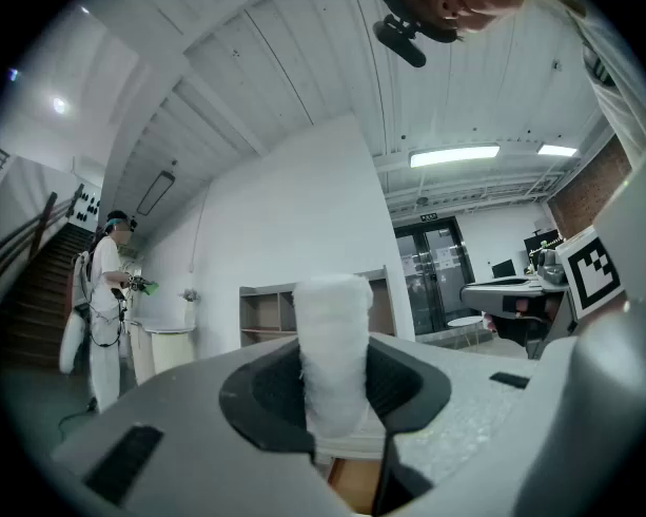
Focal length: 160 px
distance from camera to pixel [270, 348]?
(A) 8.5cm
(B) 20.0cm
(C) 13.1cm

A

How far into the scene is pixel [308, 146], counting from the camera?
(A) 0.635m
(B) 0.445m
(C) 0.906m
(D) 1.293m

D

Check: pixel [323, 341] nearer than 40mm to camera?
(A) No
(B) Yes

A

